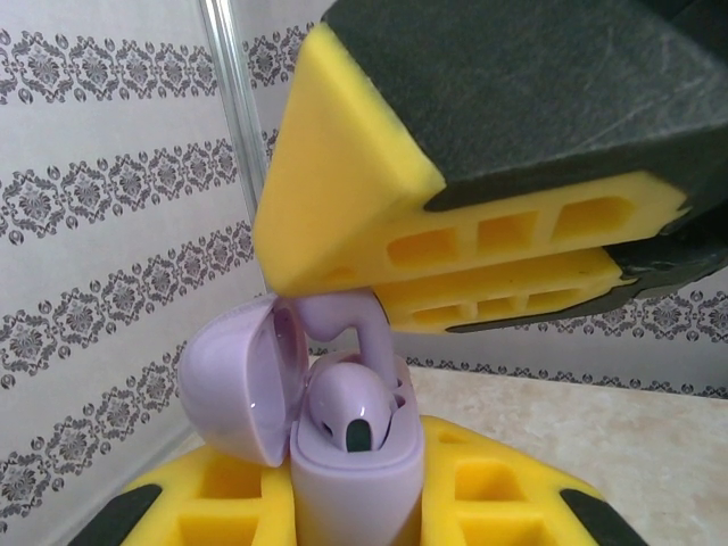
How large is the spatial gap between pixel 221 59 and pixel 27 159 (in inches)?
13.19

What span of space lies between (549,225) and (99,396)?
0.60m

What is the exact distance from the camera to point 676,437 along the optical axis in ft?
1.54

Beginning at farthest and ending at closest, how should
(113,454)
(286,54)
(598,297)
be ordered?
1. (286,54)
2. (113,454)
3. (598,297)

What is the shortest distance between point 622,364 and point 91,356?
690mm

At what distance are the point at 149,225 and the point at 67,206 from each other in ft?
0.35

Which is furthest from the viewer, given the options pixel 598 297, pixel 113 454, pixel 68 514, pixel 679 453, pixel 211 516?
pixel 113 454

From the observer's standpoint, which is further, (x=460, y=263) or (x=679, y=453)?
(x=679, y=453)

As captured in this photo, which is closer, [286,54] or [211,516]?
[211,516]

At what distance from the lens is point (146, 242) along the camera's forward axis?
591 mm

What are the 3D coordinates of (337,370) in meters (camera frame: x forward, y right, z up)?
(0.068, -0.003, -0.014)

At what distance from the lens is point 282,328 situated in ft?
0.25

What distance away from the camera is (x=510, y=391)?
58.9 centimetres

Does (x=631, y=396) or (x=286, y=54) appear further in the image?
(x=286, y=54)

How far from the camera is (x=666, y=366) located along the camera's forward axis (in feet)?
1.94

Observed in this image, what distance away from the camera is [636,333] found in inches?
23.38

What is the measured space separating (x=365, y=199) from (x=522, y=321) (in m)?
0.06

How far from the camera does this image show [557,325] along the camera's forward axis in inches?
25.07

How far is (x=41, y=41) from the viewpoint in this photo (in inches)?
18.63

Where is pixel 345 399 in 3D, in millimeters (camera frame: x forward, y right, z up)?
(63, -2, -17)

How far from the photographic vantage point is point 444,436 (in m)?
0.08

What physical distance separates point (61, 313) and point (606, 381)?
70.9 centimetres

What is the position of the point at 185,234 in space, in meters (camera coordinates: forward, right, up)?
(0.649, -0.248, 0.061)
